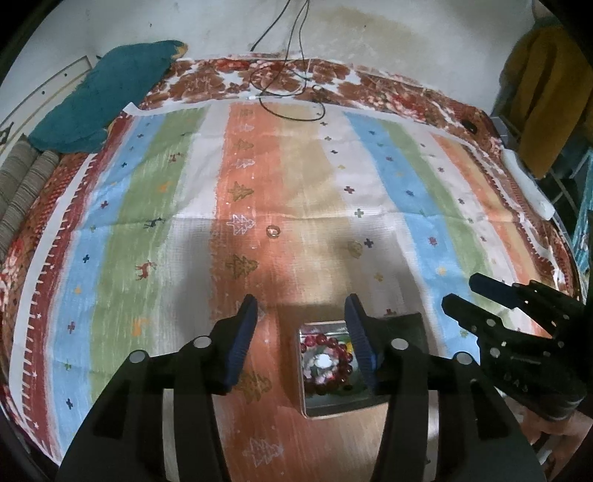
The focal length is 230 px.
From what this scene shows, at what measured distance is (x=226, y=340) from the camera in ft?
0.270

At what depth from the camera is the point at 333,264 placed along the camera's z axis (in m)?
0.312

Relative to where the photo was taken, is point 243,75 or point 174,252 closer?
point 174,252

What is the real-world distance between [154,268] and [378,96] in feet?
2.846

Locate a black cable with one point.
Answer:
[285, 118]

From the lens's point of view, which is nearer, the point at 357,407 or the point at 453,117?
the point at 357,407

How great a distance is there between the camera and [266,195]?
357mm

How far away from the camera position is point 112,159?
352 millimetres

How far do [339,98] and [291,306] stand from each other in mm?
668

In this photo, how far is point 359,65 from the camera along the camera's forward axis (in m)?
0.718

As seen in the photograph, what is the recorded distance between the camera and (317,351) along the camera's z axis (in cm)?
23.4

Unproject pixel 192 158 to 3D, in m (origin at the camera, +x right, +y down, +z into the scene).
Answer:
(-0.206, -0.164, 0.377)

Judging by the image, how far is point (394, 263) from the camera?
326 millimetres

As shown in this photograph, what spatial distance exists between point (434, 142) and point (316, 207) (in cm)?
55.5

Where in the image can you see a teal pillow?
[108,99]

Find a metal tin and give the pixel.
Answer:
(333,406)

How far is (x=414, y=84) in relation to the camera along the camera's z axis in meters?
0.763

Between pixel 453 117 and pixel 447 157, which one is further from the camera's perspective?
pixel 453 117

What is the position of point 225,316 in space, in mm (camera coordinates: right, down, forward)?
(-86, 81, 241)

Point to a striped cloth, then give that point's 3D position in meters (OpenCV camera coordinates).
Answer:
(315, 178), at (0.027, -0.119, 0.397)

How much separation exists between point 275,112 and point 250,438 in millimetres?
632
